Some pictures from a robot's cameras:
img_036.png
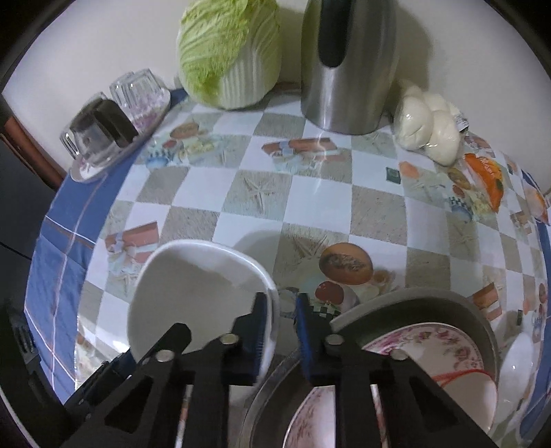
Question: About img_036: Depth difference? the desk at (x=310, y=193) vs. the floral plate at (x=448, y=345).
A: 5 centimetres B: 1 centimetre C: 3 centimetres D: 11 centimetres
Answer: D: 11 centimetres

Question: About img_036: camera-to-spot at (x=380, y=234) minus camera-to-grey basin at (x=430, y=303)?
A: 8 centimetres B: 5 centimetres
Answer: A: 8 centimetres

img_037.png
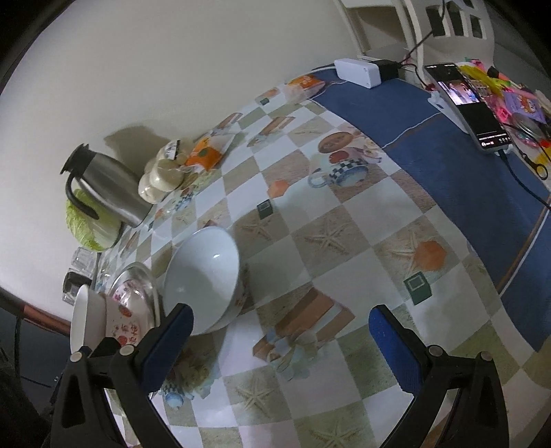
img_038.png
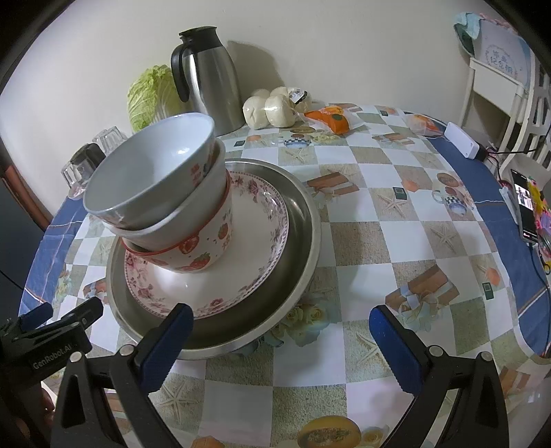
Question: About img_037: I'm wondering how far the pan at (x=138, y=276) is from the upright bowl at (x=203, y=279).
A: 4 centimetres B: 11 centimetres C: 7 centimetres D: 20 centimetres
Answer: B: 11 centimetres

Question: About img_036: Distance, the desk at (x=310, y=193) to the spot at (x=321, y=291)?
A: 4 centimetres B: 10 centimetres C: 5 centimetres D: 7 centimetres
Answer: B: 10 centimetres

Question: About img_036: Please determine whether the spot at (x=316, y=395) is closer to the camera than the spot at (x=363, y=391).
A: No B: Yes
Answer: A: No

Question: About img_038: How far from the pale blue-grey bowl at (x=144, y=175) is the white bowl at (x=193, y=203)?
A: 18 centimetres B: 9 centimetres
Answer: B: 9 centimetres

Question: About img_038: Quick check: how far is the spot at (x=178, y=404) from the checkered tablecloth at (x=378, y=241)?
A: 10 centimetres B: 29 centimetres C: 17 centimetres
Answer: B: 29 centimetres

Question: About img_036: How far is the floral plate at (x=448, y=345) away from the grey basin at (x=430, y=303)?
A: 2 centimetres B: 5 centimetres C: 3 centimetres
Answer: B: 5 centimetres

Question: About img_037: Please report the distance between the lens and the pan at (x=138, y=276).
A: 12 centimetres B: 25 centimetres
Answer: B: 25 centimetres

